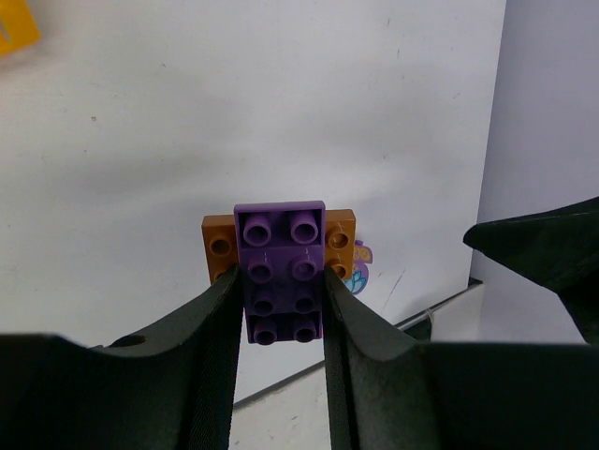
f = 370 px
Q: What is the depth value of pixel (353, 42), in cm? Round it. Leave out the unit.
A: 38
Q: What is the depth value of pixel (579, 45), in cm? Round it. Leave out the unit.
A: 53
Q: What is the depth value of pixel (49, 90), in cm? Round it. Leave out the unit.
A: 23
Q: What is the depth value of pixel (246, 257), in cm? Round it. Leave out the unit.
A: 14
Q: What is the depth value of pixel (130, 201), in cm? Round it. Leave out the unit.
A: 27
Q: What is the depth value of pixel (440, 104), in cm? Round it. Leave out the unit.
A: 50
